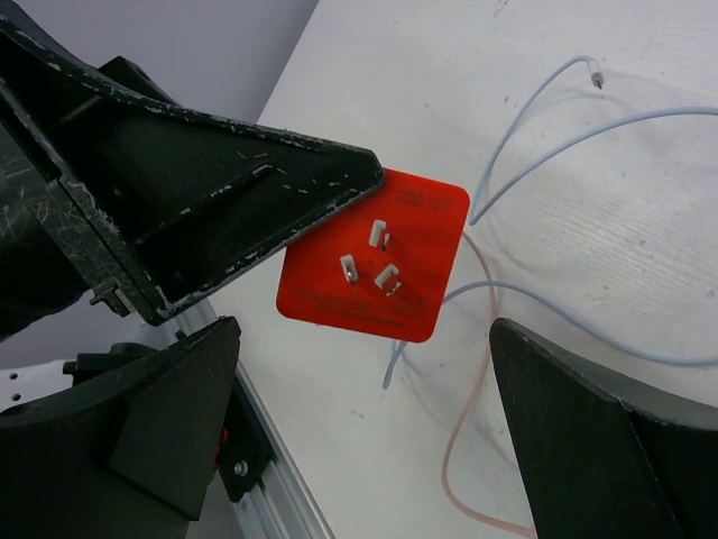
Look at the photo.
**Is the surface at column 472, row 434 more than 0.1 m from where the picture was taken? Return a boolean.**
True

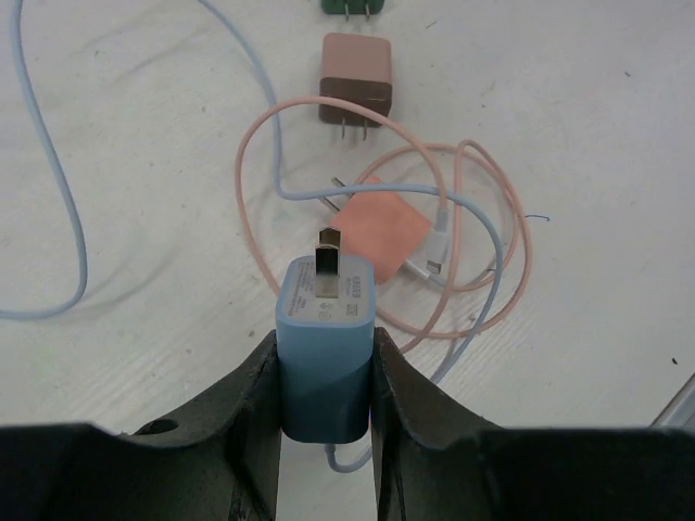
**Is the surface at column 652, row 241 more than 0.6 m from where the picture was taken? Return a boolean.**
False

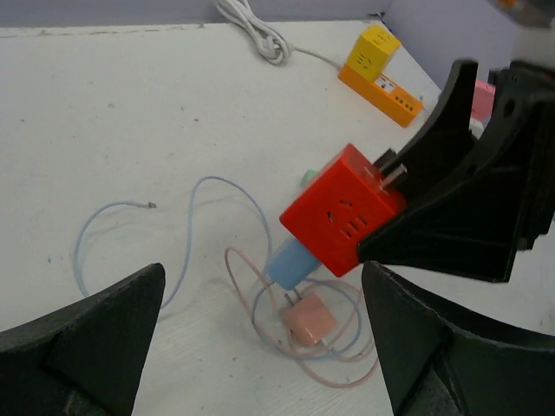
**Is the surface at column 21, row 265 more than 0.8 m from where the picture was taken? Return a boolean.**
False

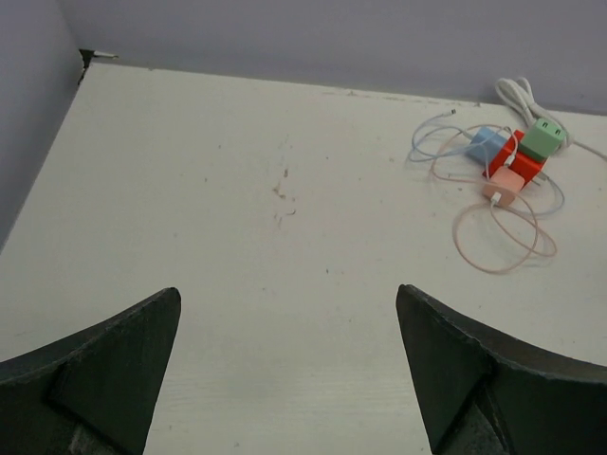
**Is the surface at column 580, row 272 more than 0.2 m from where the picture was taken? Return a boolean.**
True

